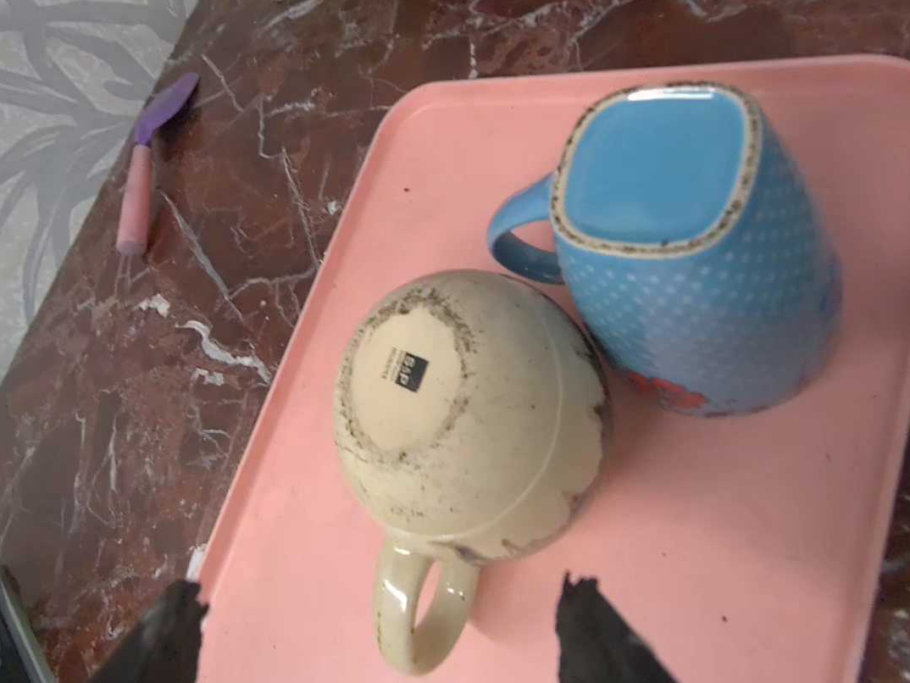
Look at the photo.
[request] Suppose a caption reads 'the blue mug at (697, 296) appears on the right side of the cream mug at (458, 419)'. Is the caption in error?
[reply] no
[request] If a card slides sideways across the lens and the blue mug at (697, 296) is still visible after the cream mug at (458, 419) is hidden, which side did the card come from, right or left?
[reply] left
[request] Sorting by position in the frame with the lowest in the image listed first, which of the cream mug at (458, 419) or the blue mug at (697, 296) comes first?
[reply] the cream mug
